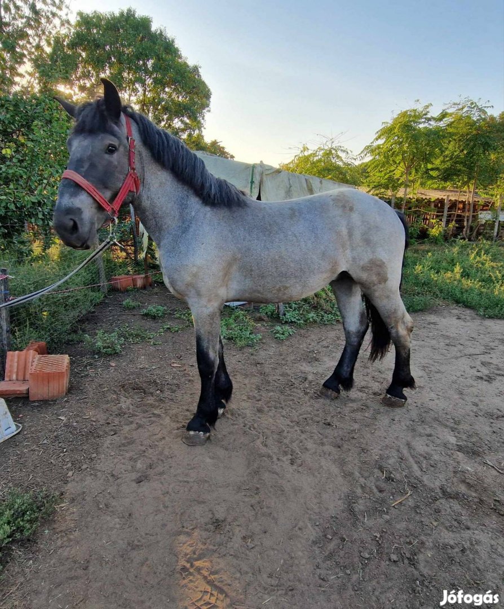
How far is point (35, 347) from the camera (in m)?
3.33
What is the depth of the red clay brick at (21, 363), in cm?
293.6
